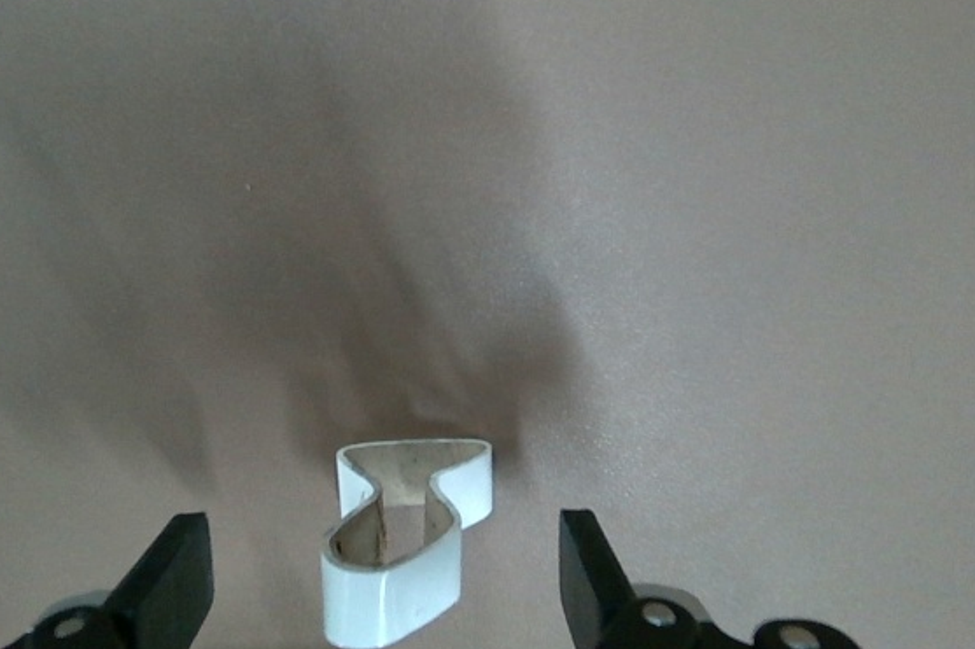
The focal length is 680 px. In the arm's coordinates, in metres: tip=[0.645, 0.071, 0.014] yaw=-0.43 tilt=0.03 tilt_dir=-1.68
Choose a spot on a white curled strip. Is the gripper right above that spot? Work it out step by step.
White curled strip: at (380, 600)
Spot straight below the gripper: (385, 530)
Gap right in the image: about 0.001 m
Gap up in the image: about 0.007 m (measured in the arm's xy plane; from this camera angle, the point appears below the landing spot)
Image right, in the arm's axes = (cos(yaw), sin(yaw)) = (cos(-0.43), sin(-0.43)) = (0.909, -0.417)
Image up, in the arm's axes = (-sin(yaw), cos(yaw)) = (0.417, 0.909)
Move = gap right * image right + gap up * image up = 0.001 * (0.909, -0.417) + 0.007 * (0.417, 0.909) = (0.004, 0.006) m
Goal = tip + move = (0.645, 0.071) + (0.004, 0.006) = (0.649, 0.077) m
Length of the move = sqrt(0.004^2 + 0.006^2) = 0.007 m
Lined up (within 0.02 m)? 0.007 < 0.02, so yes
